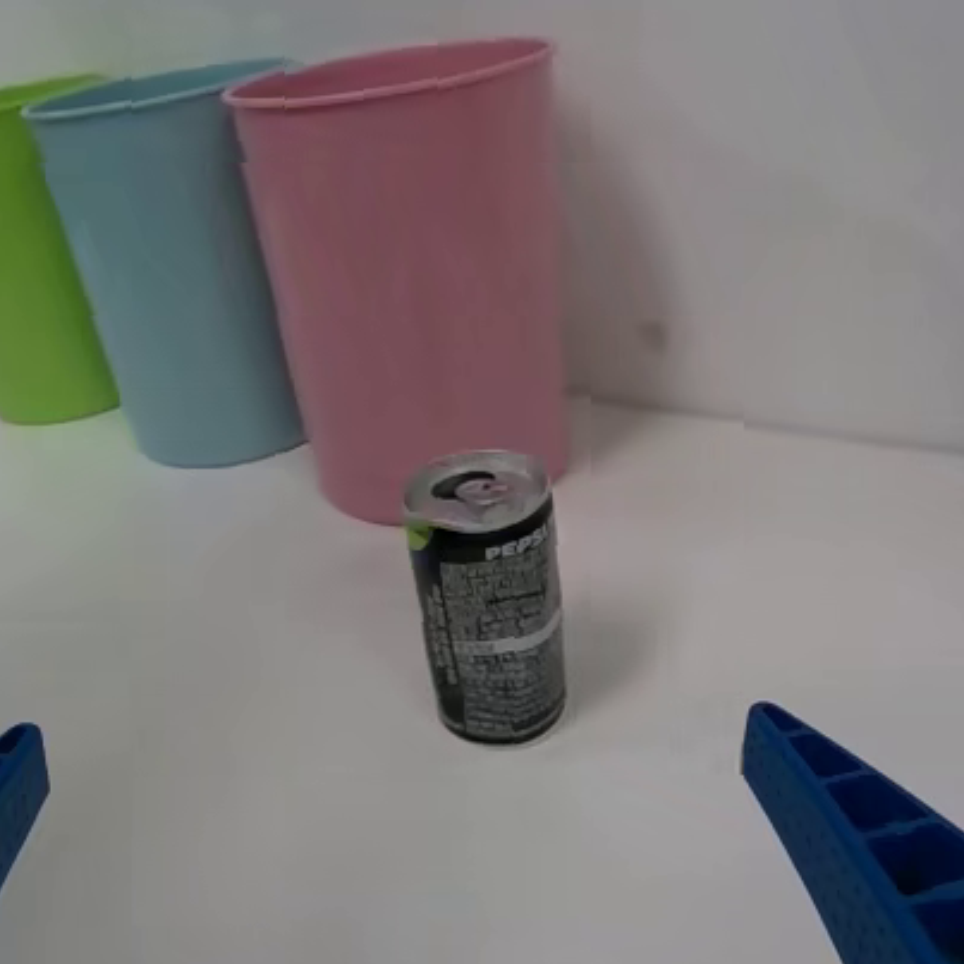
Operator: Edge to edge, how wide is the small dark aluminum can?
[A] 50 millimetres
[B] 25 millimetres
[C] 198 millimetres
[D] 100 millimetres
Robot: A
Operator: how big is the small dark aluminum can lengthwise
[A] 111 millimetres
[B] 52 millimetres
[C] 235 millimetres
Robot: A
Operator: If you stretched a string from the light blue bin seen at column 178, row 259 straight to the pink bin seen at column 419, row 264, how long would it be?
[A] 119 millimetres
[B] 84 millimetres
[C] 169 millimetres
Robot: C
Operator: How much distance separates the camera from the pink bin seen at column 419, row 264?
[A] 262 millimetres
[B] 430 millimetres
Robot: B
